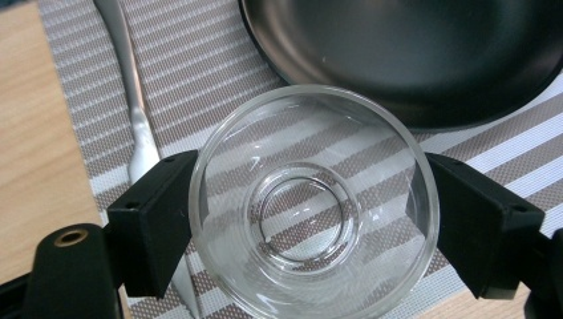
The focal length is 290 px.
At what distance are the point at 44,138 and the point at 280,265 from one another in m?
0.171

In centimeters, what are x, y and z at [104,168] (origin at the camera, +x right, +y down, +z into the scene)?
(-11.0, 0.5, 17.8)

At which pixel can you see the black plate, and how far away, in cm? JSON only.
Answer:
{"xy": [410, 53], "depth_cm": 18.6}

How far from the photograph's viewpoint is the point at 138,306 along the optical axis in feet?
0.516

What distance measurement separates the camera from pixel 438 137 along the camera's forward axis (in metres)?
0.178

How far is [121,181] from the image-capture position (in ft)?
0.576

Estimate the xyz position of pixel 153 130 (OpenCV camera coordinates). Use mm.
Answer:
(-82, -18, 184)

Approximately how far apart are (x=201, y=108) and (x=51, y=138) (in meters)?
0.098

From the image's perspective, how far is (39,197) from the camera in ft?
0.572

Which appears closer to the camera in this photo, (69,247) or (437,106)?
(69,247)

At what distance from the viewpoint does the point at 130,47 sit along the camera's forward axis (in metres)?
0.196

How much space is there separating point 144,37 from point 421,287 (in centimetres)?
23.8

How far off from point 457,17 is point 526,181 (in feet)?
0.374

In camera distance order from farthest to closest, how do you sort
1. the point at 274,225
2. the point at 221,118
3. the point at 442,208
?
the point at 221,118
the point at 274,225
the point at 442,208

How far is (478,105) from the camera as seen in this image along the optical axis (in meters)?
0.159

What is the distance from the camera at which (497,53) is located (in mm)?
179

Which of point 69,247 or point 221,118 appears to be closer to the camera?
point 69,247

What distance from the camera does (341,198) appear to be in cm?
15.7

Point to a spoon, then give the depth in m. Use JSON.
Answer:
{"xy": [136, 120], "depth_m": 0.183}
